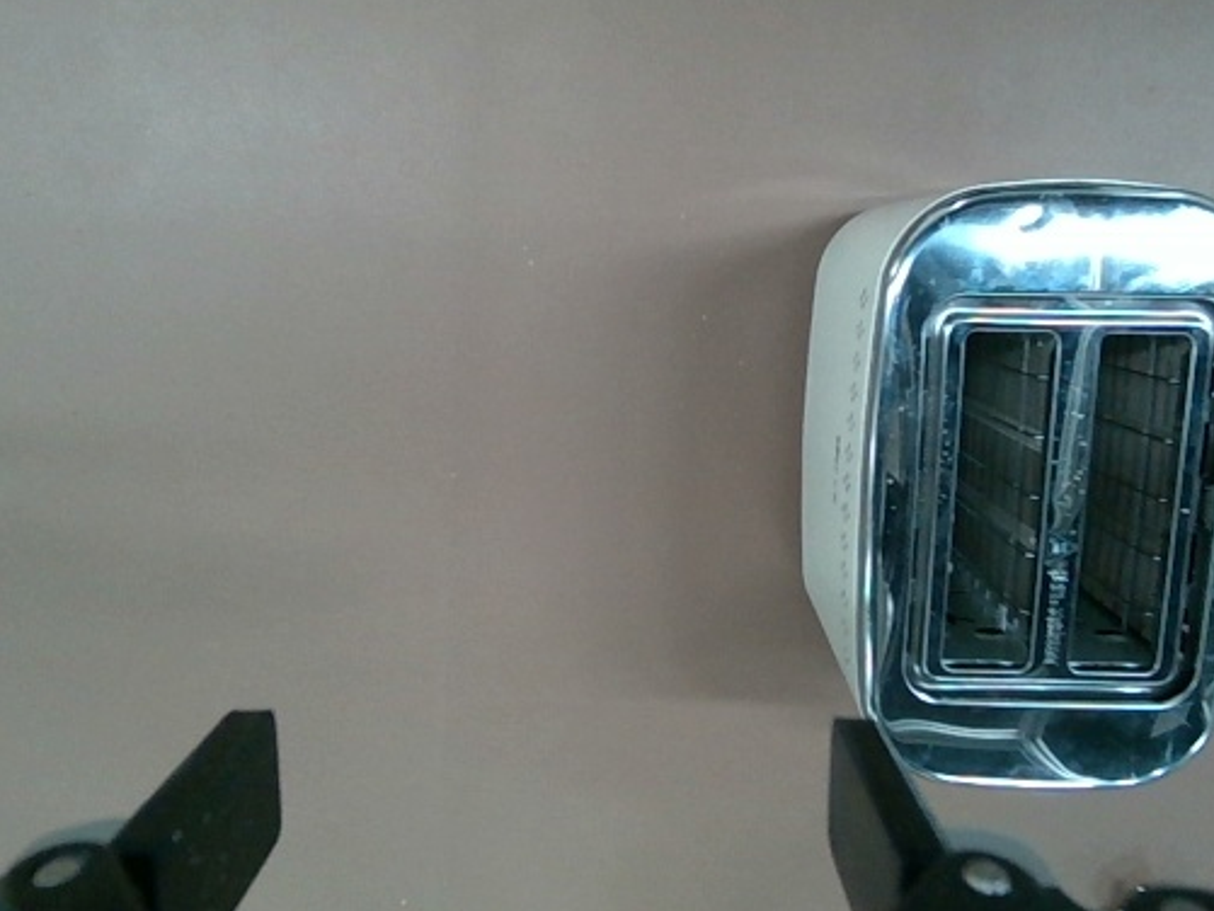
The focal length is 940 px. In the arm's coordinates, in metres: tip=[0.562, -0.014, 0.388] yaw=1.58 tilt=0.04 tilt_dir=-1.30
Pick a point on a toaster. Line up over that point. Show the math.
Toaster: at (1057, 478)
Spot straight below the gripper: (628, 414)
Offset right in the image ≈ 0.178 m
Offset up in the image ≈ -0.004 m
Image right, in the arm's axes = (cos(yaw), sin(yaw)) = (cos(1.58), sin(1.58)) = (-0.009, 1.000)
Image up, in the arm's axes = (-sin(yaw), cos(yaw)) = (-1.000, -0.009)
Move = offset right × image right + offset up × image up = 0.178 × (-0.009, 1.000) + (-0.004) × (-1.000, -0.009) = (0.002, 0.178) m
Goal = tip + move = (0.562, -0.014) + (0.002, 0.178) = (0.564, 0.164) m
Length of the move = √(0.002² + 0.178²) = 0.178 m
Lined up before the move (within 0.02 m)? 0.178 ≥ 0.02, so no
